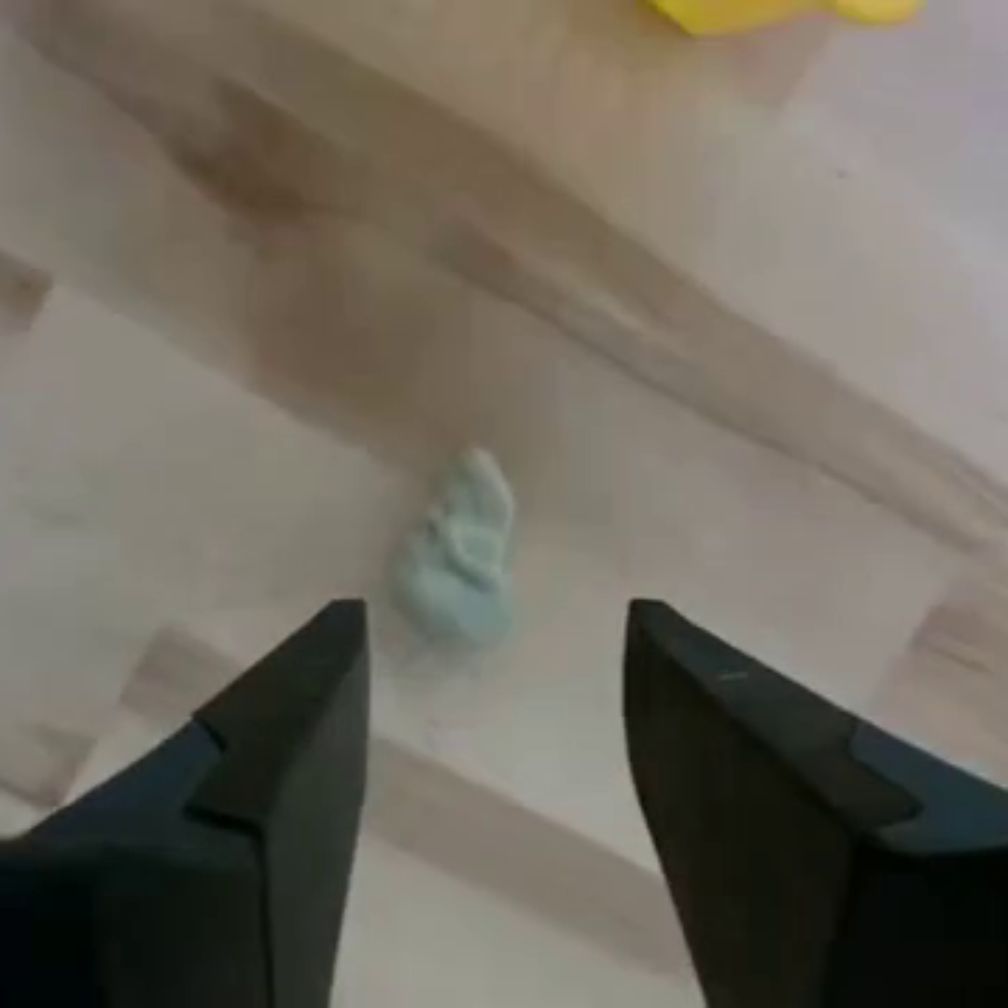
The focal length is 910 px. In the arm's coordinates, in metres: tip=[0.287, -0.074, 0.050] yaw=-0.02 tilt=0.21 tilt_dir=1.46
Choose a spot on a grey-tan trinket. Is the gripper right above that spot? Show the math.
Grey-tan trinket: at (457, 558)
Where the gripper would land: (478, 556)
Offset right in the picture ≈ -0.003 m
Offset up in the picture ≈ -0.001 m
Picture right, in the arm's axes = (cos(yaw), sin(yaw)) = (cos(-0.02), sin(-0.02)) = (1.000, -0.020)
Picture up, in the arm's axes = (-sin(yaw), cos(yaw)) = (0.020, 1.000)
Move = offset right * picture right + offset up * picture up = -0.003 * (1.000, -0.020) + (-0.001) * (0.020, 1.000) = (-0.003, -0.001) m
Goal = tip + move = (0.287, -0.074) + (-0.003, -0.001) = (0.284, -0.075) m
Distance to move = sqrt((-0.003)^2 + (-0.001)^2) = 0.003 m
Lined up (within 0.02 m)? 0.003 < 0.02, so yes
